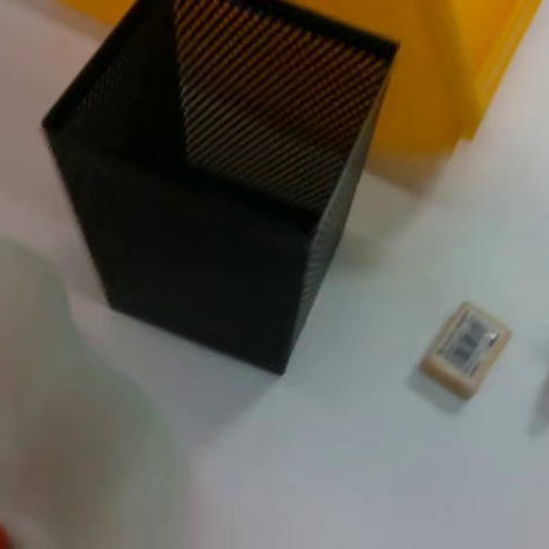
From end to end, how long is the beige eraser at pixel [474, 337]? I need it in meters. 0.034 meters
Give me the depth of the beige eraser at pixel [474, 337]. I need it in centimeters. 26.9 centimeters
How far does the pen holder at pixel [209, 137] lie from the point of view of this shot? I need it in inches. 10.6 inches
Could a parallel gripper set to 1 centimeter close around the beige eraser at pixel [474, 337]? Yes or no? no
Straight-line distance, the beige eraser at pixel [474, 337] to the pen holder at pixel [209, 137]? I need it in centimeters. 12.8 centimeters
